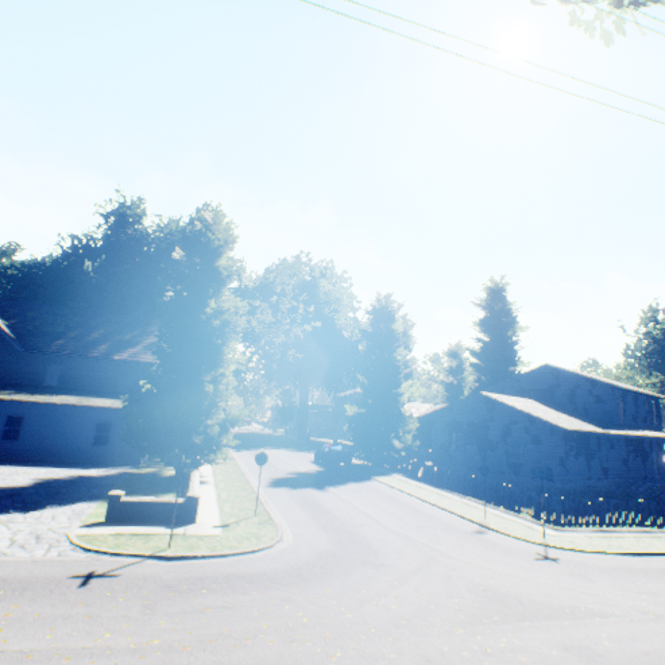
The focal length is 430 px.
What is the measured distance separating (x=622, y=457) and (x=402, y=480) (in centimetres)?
1889

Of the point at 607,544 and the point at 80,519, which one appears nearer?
the point at 80,519

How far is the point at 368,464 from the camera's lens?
39393mm

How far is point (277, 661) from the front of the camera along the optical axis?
304 inches

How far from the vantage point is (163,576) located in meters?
11.0

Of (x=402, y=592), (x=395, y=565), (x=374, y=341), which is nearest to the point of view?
(x=402, y=592)

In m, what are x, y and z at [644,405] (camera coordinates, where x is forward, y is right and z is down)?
(39.13, 28.00, 6.37)

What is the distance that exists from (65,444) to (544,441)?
30.9 metres

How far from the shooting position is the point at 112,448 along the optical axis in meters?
28.6

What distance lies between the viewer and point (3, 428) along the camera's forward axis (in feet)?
88.8

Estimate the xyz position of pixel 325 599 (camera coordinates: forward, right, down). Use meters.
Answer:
(10.30, -0.14, 5.96)

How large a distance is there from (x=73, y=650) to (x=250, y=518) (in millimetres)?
9407

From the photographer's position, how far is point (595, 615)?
10616mm

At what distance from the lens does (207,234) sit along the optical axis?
26758 millimetres

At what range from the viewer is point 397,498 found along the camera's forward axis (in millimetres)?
24179

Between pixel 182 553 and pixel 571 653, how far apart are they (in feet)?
30.6

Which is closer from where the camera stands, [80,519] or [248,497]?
[80,519]

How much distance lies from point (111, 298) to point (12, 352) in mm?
10745

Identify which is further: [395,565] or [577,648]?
[395,565]

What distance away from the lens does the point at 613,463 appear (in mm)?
34024

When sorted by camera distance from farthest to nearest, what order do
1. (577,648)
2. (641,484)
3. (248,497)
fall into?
(641,484) → (248,497) → (577,648)

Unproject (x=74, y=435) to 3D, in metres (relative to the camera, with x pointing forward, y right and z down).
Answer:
(28.09, -16.25, 6.33)

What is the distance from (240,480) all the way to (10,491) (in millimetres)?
10591
